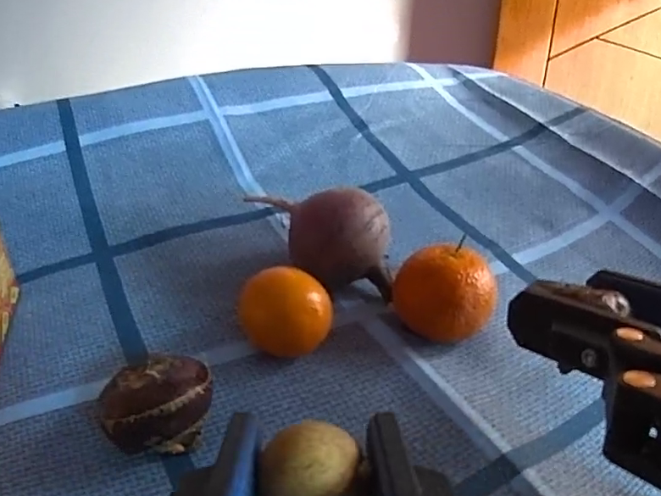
If they were exactly equal in size, which would fill more of the frame: the purple beet-like root or the yellow-green fruit at pixel (316, 478)? the yellow-green fruit
Pulling a blind down over this picture from the top, which disappears first: the purple beet-like root or the dark brown fruit at pixel (157, 404)? the purple beet-like root
If someone pokes the left side of the stemmed orange at pixel (445, 292) from the camera's perspective, does it slide closer or farther with respect to the dark brown fruit at pixel (157, 404)? farther
Suppose the robot picks up the stemmed orange at pixel (445, 292), then the yellow-green fruit at pixel (316, 478). Which way does its hand move between the picks, left or right? left
A time-of-flight sensor at the camera times light round trips. Which gives the longer round trip: the dark brown fruit at pixel (157, 404) or the purple beet-like root? the purple beet-like root
Consider two claims. First: the dark brown fruit at pixel (157, 404) is farther from the lens than the yellow-green fruit at pixel (316, 478). Second: the yellow-green fruit at pixel (316, 478) is farther from the lens than the dark brown fruit at pixel (157, 404). Which one is wrong, the second claim or the first claim? the second claim
